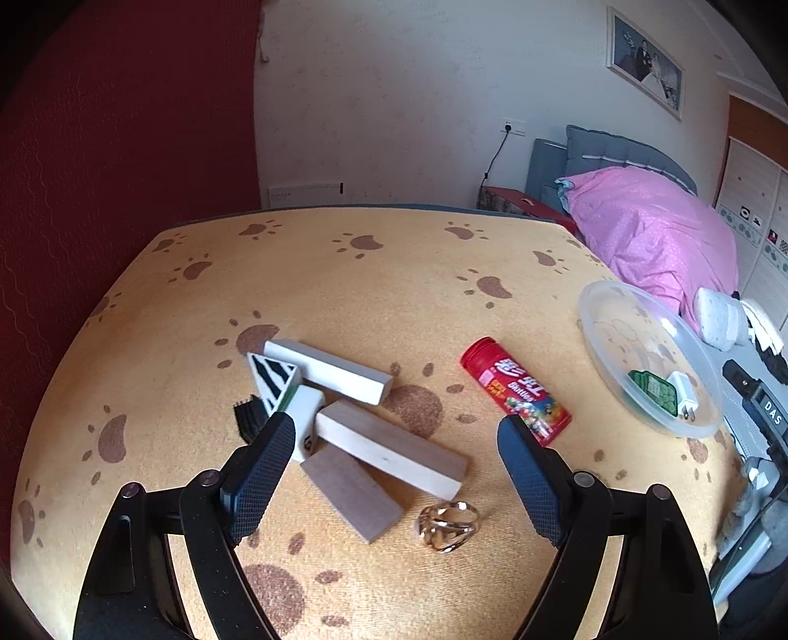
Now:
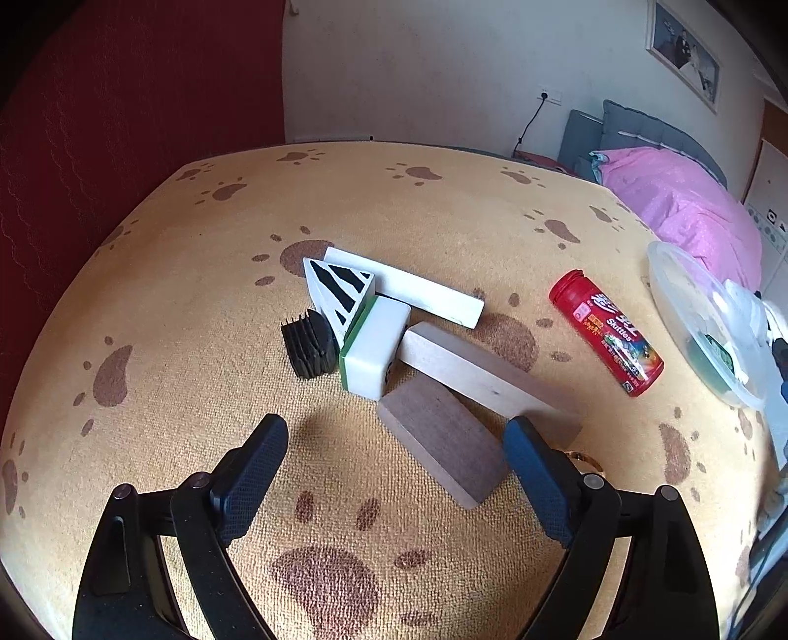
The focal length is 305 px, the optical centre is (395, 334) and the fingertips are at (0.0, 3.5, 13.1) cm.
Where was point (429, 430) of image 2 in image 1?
[333, 487]
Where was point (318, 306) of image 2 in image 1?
[258, 392]
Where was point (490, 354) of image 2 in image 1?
[393, 425]
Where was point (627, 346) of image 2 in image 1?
[528, 407]
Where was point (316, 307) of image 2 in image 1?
[257, 393]
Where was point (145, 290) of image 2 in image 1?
[132, 366]
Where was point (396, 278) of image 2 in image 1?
[316, 367]
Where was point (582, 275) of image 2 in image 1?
[492, 341]
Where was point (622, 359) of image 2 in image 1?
[523, 418]
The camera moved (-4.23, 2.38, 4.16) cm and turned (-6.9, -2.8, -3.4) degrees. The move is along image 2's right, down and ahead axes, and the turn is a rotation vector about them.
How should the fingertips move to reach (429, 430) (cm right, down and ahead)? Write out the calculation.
In image 1: (333, 487)
Lens distortion: too large to triangulate
Estimated depth ≈ 11.5 cm
Right of the camera ≈ 1.4 cm
Down from the camera ≈ 3.8 cm
From the fingertips = (right, down, depth) - fingertips = (1.4, 3.8, 11.5) - (0.0, 3.5, 13.1) = (1.4, 0.3, -1.6) cm
Is that point where the fingertips would close? yes
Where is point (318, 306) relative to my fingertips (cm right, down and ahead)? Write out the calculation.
In image 1: (258, 392)
Lens distortion: too large to triangulate
Estimated depth ≈ 14.4 cm
Right of the camera = (x - centre x) * depth / focal length = (318 - 395) * 14.4 / 305 = -3.6 cm
Down from the camera = (y - centre y) * depth / focal length = (306 - 334) * 14.4 / 305 = -1.3 cm
From the fingertips = (right, down, depth) - fingertips = (-3.6, -1.3, 14.4) - (0.0, 3.5, 13.1) = (-3.6, -4.8, 1.3) cm
Is that point where the fingertips would close? no
